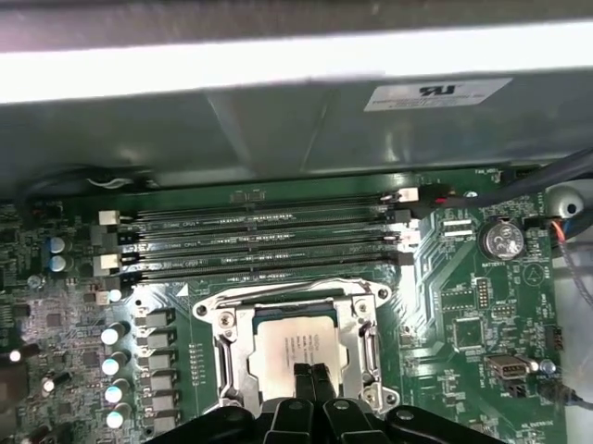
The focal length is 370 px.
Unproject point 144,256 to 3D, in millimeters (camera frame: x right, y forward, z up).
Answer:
(-77, 185, -15)

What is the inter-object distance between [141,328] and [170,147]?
0.342ft

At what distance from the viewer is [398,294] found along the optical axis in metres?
0.194

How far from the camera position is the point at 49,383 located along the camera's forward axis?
0.173m

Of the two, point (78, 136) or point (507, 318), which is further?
point (507, 318)

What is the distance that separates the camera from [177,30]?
42 mm

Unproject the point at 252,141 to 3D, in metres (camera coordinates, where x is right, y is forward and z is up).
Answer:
(-0.015, 0.122, 0.028)

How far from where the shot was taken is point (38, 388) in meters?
0.183

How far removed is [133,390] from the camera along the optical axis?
18.6cm

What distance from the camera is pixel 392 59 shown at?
0.044 m

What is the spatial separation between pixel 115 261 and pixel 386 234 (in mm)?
133

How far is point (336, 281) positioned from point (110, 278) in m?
0.108

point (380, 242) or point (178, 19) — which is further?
point (380, 242)

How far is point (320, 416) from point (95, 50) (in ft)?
0.360

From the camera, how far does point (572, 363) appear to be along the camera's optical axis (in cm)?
21.1

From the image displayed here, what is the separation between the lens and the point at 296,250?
190mm

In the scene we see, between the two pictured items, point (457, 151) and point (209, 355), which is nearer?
point (457, 151)
